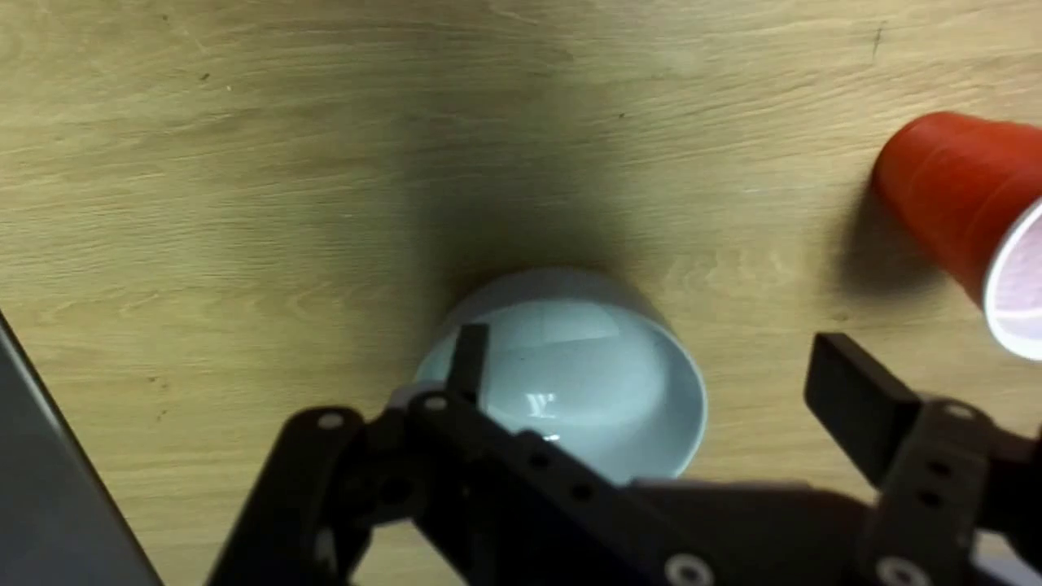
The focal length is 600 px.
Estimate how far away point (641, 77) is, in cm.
31.4
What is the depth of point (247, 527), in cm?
8.4
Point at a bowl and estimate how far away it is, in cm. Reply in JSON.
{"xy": [587, 382], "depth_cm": 40.8}
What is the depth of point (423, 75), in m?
0.311
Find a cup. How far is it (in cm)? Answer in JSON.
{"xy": [961, 188], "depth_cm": 26.9}
